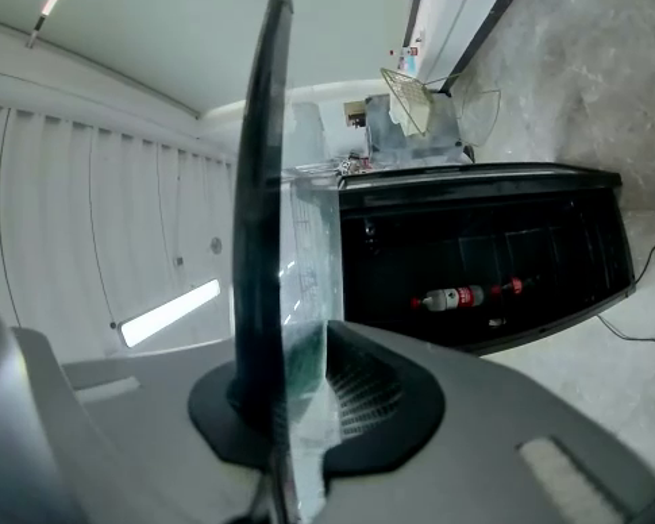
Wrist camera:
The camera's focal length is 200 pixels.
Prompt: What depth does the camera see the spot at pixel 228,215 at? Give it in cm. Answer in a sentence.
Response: The spot at pixel 228,215 has a depth from the camera of 288.0 centimetres.

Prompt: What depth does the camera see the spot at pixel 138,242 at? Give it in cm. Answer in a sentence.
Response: The spot at pixel 138,242 has a depth from the camera of 145.2 centimetres.

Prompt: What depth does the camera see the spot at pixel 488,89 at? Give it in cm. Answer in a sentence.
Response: The spot at pixel 488,89 has a depth from the camera of 81.9 centimetres.

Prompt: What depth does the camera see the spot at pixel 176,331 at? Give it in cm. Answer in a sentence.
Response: The spot at pixel 176,331 has a depth from the camera of 189.4 centimetres.

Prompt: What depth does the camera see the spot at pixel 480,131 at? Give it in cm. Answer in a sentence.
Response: The spot at pixel 480,131 has a depth from the camera of 108.9 centimetres.

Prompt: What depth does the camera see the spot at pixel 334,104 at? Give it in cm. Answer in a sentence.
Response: The spot at pixel 334,104 has a depth from the camera of 154.4 centimetres.

